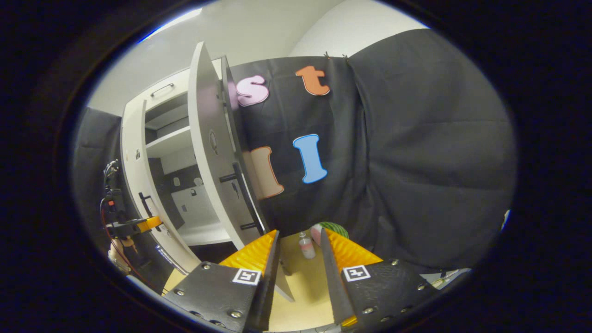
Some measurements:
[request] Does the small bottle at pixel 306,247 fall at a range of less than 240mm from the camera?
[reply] no
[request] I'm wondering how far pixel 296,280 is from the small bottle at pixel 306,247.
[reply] 145mm
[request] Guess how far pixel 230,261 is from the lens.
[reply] 79mm
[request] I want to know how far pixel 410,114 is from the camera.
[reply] 384mm
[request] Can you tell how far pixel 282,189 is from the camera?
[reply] 604mm
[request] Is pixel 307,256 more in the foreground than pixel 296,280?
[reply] no
